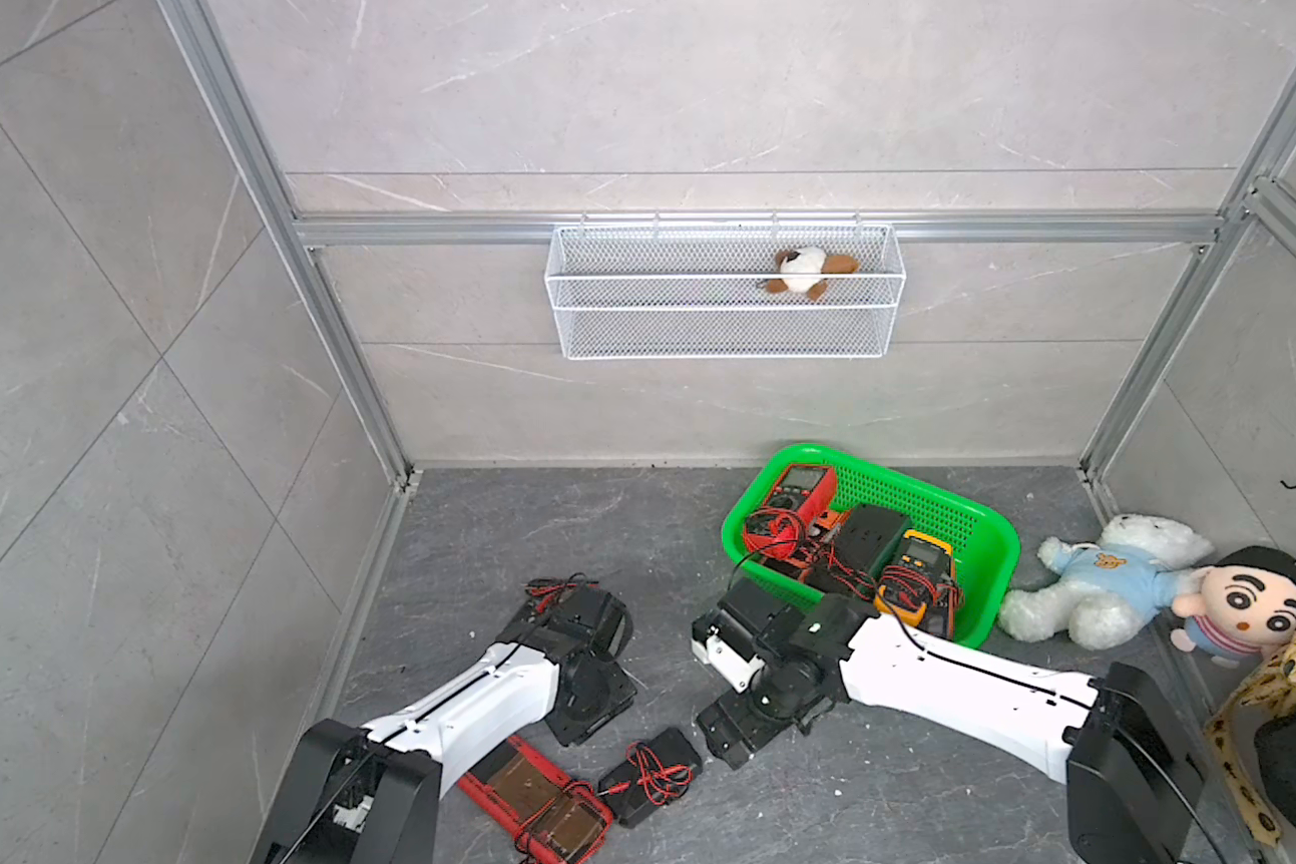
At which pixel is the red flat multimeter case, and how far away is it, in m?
(555, 823), 0.818 m
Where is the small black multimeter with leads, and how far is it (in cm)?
(654, 771), 85.5 cm
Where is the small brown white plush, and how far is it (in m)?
(799, 270), 0.884 m
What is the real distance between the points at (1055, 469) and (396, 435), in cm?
111.1
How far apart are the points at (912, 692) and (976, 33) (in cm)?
70.3
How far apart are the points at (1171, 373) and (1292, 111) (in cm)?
35.6
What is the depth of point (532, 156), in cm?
88.2
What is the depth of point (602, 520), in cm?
115.8
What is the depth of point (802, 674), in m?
0.603
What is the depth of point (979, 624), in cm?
93.1
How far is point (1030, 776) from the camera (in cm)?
89.7
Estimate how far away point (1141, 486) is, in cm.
117.3
